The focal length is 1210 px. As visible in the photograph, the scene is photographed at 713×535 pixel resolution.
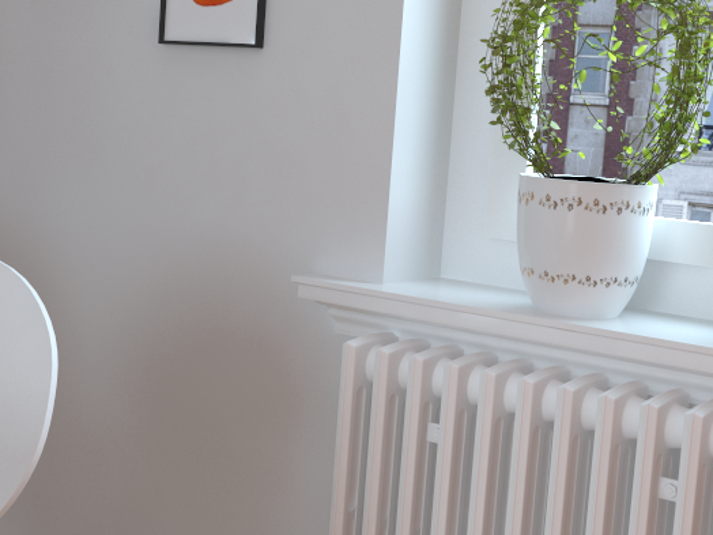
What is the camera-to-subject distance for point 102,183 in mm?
2423

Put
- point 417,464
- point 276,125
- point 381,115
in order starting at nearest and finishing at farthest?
point 417,464, point 381,115, point 276,125

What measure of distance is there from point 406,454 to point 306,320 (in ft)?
1.23

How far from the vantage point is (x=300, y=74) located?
2.12 meters

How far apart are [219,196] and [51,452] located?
71 cm

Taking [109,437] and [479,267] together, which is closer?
[479,267]

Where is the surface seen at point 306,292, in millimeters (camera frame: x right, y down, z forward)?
(-83, 41, 2062)

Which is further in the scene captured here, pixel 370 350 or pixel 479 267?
pixel 479 267

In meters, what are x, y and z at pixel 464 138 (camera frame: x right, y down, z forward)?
(0.19, -0.23, 2.14)

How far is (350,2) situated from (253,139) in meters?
0.32

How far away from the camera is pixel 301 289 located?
207 cm

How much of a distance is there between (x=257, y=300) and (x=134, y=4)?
0.64m

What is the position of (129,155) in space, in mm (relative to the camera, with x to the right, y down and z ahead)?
(-440, -218, 2376)

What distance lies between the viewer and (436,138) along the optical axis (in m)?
2.12

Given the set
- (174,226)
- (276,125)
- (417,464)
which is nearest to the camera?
(417,464)

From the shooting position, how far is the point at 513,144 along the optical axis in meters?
1.91

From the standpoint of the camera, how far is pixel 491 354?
190 centimetres

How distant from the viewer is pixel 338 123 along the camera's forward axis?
2.07 metres

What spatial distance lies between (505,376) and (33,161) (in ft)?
4.02

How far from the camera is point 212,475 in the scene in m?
2.29

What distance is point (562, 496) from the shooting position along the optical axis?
1.72m

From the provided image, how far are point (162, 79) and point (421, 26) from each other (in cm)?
56
